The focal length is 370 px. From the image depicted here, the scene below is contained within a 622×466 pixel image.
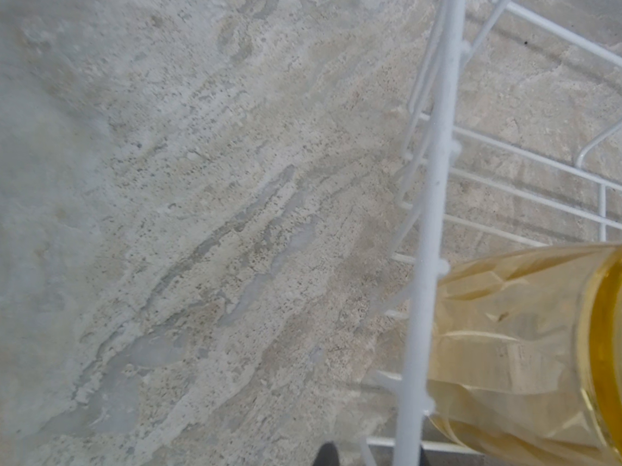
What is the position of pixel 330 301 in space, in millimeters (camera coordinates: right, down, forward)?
(11, 33, 184)

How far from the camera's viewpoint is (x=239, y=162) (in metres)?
0.193

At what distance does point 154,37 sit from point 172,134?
0.049 meters

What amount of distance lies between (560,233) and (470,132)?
0.086m

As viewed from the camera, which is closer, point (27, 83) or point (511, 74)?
point (27, 83)

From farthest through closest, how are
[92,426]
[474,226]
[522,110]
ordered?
[522,110]
[474,226]
[92,426]

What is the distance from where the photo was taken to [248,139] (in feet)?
0.644

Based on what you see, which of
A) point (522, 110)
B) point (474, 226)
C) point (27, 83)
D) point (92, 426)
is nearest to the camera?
point (92, 426)

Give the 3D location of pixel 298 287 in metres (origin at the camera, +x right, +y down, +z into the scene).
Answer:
(-0.005, 0.026, 0.183)

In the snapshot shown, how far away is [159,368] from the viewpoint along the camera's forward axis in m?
0.166

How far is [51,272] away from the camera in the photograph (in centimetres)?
16.9

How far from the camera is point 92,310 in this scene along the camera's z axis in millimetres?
168

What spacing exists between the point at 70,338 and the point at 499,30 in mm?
299

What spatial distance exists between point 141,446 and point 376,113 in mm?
190

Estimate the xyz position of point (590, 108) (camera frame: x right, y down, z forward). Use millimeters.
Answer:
(208, -87, 247)

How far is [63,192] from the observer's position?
17.7 cm

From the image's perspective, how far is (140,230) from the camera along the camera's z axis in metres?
0.178

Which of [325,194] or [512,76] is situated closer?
[325,194]

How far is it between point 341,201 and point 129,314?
0.356 feet

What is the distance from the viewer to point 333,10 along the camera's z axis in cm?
22.4

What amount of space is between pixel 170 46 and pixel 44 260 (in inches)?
4.32

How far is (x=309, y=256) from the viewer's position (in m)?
0.187

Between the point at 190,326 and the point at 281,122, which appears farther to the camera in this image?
the point at 281,122
